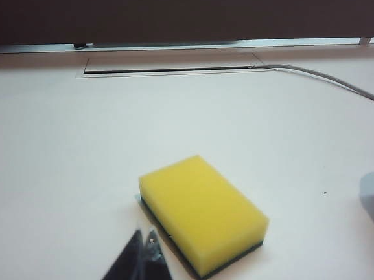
* **the sponge @ <202, 212> side-to-side offset from the fingertips (mm; use signs: + is right):** 32
* **remaining fingertip advance to the sponge @ <202, 212> (mm):** 118
